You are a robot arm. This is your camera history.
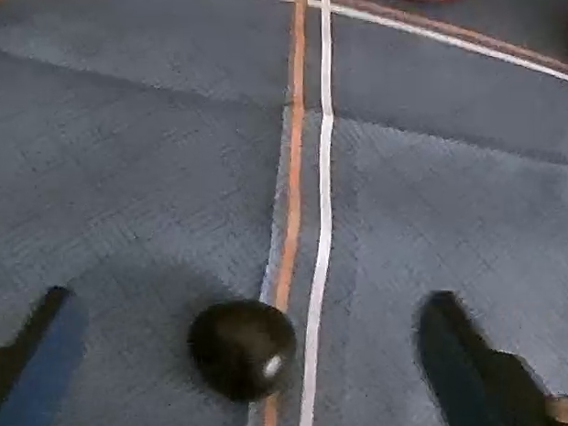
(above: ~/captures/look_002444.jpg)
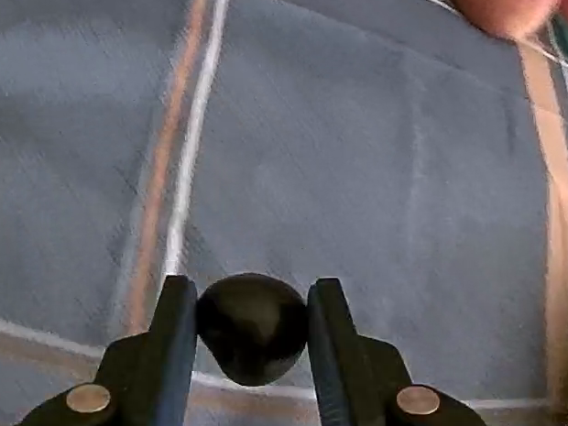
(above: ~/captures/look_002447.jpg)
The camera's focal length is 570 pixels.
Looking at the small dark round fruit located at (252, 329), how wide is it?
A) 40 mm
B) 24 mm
B

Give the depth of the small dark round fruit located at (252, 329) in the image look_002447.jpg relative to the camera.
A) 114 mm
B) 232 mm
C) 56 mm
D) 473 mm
A

